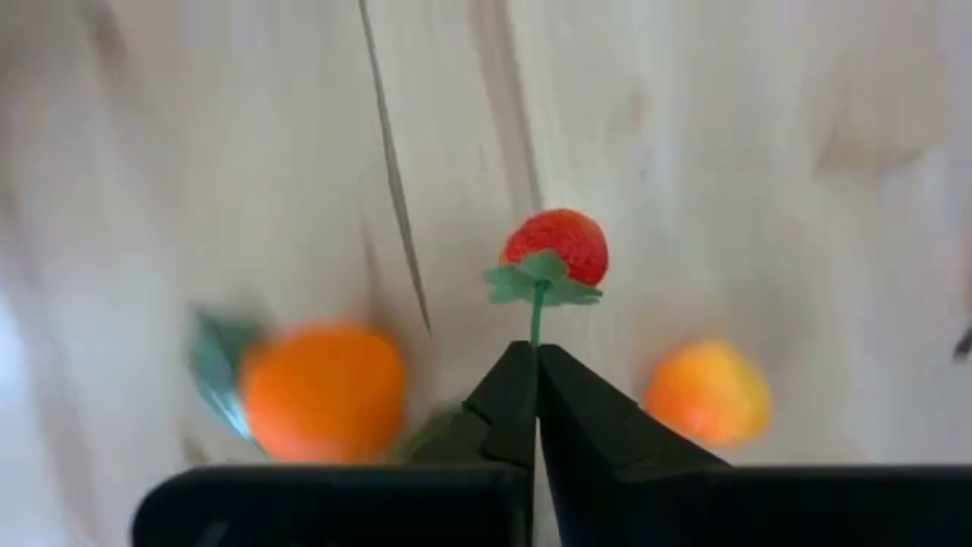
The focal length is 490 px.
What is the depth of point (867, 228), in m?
0.16
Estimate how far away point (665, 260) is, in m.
0.16
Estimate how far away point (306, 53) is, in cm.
15.3
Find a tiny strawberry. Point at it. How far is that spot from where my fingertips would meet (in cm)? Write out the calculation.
Where the fingertips would meet: pixel (536, 364), depth ≈ 11.0 cm
Tiny strawberry: pixel (558, 230), depth ≈ 11.4 cm
Ahead = object depth - fingertip depth = 11.4 - 11.0 = 0.4 cm
Right of the fingertips ≈ 0.6 cm
Down from the fingertips ≈ -3.0 cm
Straight-line distance = √(ahead² + right² + down²) = √(0.4² + 0.6² + (-3.0)²) = 3.1 cm
